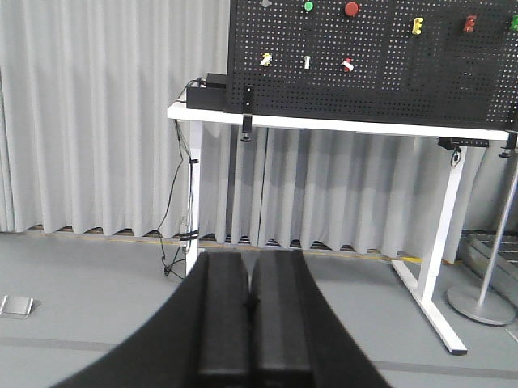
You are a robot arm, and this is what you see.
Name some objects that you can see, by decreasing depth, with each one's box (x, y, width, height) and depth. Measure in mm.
gray curtain: [0, 0, 506, 259]; 2058 mm
round metal stand: [447, 161, 71, 165]; 1794 mm
silver metal plate: [447, 286, 69, 40]; 1771 mm
silver metal plate: [0, 296, 34, 23]; 1509 mm
black clamp: [499, 131, 19, 27]; 1308 mm
black clamp: [240, 85, 13, 57]; 1270 mm
black pegboard: [226, 0, 292, 129]; 1260 mm
yellow plastic part: [261, 53, 12, 13]; 1231 mm
yellow plastic part: [412, 18, 12, 18]; 1205 mm

